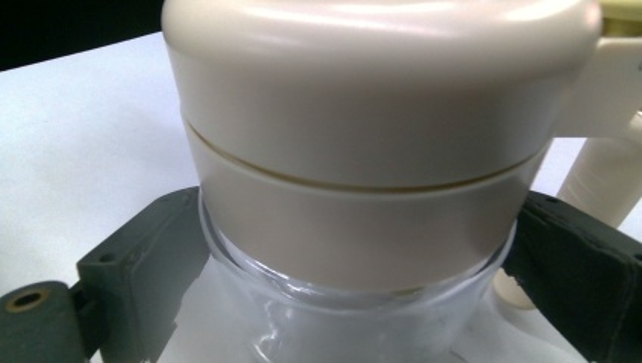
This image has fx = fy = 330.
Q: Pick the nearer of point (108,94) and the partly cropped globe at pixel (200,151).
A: no partly cropped globe in view
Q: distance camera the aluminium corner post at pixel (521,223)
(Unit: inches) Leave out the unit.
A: not visible
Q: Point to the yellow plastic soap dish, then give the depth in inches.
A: not in this picture
Q: Find the depth of the cream post at pixel (604,174). (Unit: inches) Leave out the unit.
A: 3.4
